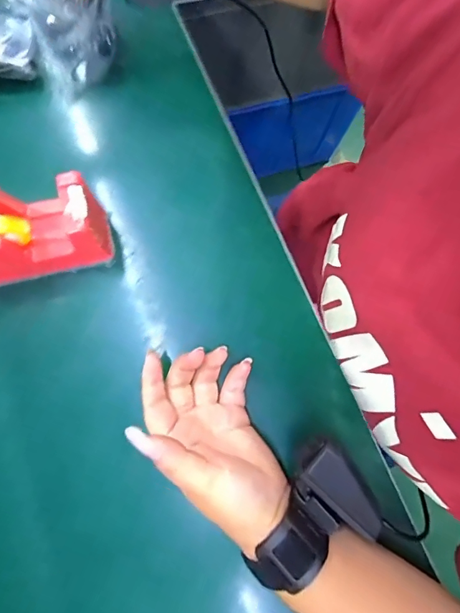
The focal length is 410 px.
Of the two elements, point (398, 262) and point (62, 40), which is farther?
point (62, 40)

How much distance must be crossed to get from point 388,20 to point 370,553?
34.7 centimetres

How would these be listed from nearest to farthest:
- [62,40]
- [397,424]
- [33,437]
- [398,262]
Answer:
[398,262]
[397,424]
[62,40]
[33,437]

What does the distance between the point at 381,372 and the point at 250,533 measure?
13.3 cm

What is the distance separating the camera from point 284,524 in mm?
277

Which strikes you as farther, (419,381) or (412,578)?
(412,578)

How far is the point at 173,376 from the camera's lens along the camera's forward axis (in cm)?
30.8

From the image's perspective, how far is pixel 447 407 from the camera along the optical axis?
24.5 centimetres

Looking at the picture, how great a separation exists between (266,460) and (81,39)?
14.75 inches

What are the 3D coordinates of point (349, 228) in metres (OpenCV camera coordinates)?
(0.086, -0.058, 0.285)

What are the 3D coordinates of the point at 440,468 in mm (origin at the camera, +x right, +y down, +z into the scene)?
(122, 89, 251)

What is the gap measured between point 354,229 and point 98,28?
0.953 ft

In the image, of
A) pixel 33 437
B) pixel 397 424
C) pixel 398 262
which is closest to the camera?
pixel 398 262

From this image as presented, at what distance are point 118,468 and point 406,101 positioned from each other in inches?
18.97

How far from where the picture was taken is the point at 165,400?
299 millimetres

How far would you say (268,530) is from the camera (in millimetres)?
273

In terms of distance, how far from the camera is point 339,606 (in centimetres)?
28.1

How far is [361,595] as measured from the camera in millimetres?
286

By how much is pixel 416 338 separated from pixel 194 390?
0.161m

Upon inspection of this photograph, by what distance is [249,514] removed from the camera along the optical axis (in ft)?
0.876

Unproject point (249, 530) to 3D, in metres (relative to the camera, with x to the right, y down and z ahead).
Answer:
(0.012, 0.132, 0.272)

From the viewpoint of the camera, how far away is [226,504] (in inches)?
10.29
